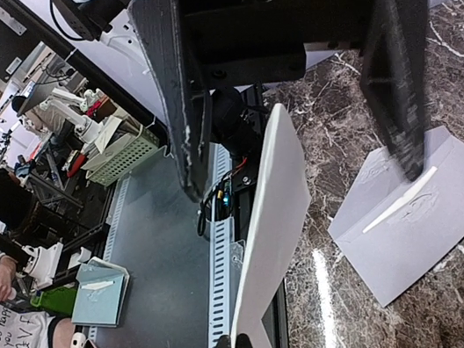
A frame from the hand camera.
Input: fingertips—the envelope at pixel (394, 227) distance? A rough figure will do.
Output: 30 centimetres
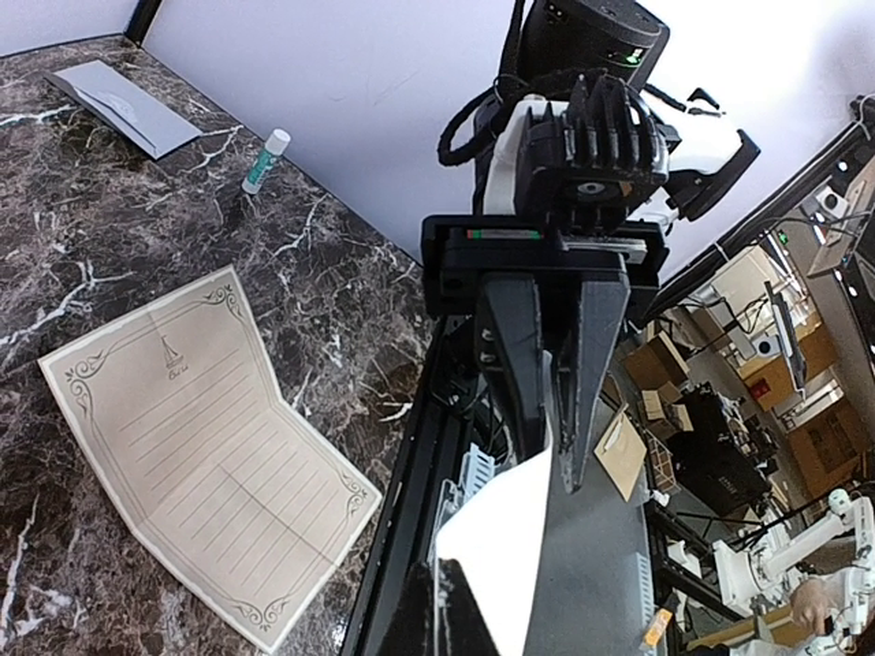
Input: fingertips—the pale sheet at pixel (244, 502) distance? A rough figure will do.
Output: 28 centimetres
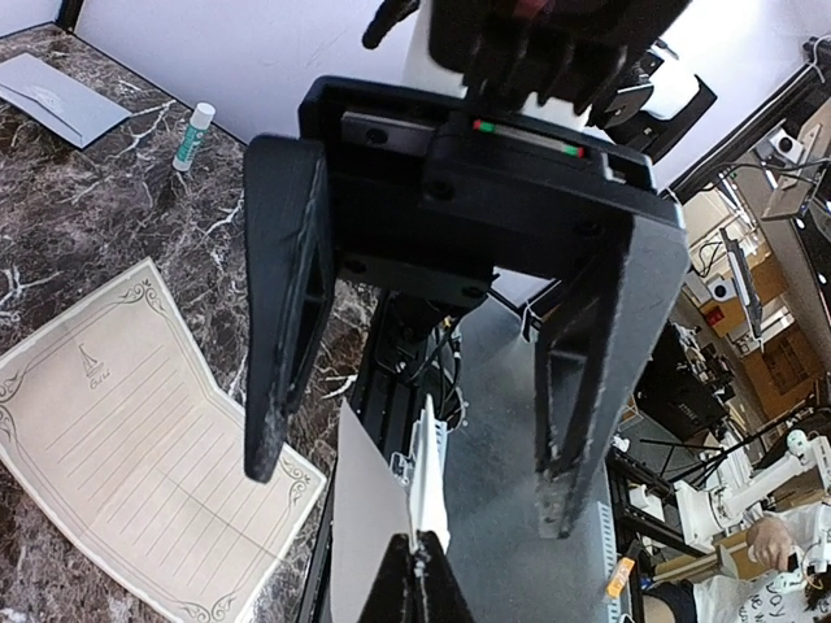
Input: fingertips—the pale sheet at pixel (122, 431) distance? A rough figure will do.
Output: 27 centimetres
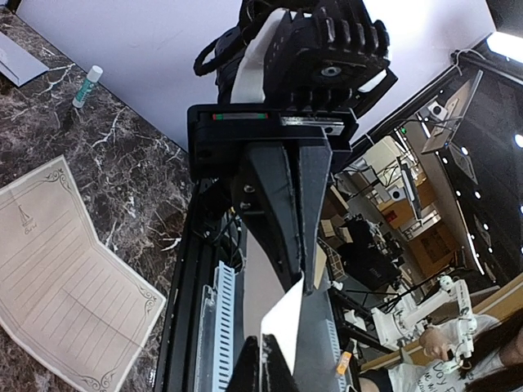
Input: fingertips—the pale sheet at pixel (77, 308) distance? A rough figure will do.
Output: 28 centimetres
